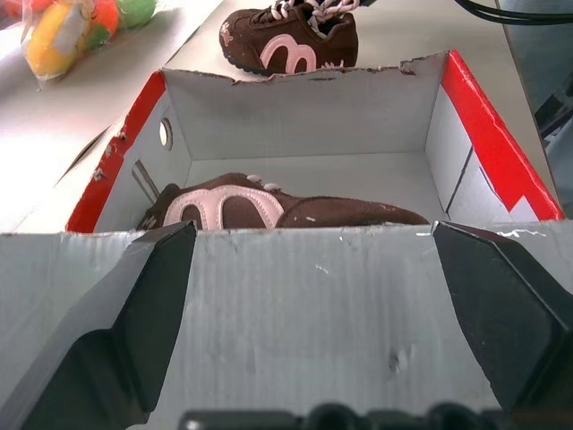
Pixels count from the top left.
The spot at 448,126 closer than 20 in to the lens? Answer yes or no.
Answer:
yes
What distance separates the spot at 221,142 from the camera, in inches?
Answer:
Maybe 9.9 in.
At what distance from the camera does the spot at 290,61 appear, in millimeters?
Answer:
Its depth is about 305 mm.
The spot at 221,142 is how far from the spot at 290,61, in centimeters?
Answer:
Approximately 11.0 cm.
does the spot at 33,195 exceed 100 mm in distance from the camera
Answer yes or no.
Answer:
yes
